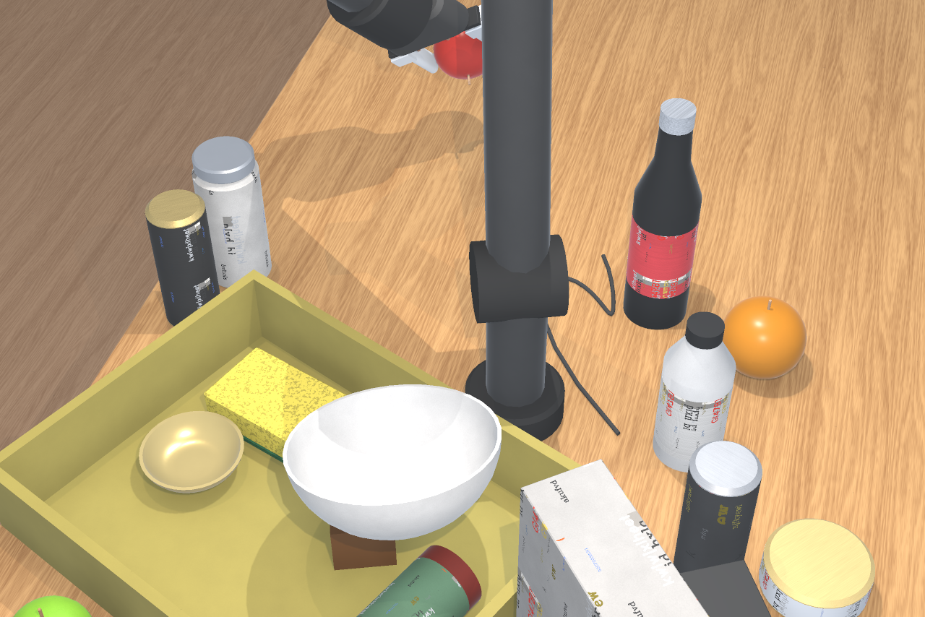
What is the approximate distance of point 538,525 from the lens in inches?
35.19

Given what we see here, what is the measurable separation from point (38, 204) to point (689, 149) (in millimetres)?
1692

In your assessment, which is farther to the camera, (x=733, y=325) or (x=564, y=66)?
(x=564, y=66)

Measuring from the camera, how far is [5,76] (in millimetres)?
2888

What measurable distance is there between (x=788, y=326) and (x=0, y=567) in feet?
2.27

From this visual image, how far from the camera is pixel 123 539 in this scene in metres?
1.14

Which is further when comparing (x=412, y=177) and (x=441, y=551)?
(x=412, y=177)

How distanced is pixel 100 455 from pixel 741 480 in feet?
1.79

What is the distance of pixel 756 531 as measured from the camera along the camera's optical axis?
114.7 cm

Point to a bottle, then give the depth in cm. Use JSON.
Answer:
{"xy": [694, 391], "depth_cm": 112.6}

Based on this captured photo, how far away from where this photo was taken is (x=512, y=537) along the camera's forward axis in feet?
3.74

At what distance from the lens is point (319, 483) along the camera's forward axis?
3.587 ft

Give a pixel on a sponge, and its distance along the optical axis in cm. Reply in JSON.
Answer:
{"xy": [267, 399], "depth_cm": 120.5}

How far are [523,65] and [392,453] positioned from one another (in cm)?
33.4

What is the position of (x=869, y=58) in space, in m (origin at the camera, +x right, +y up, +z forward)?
(0.478, 0.293, 1.649)

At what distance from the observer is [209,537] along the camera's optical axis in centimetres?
114.2

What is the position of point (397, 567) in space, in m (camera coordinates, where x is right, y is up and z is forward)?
(-0.052, -0.207, 1.120)

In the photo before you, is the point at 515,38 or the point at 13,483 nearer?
the point at 515,38

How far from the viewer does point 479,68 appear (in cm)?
139.5
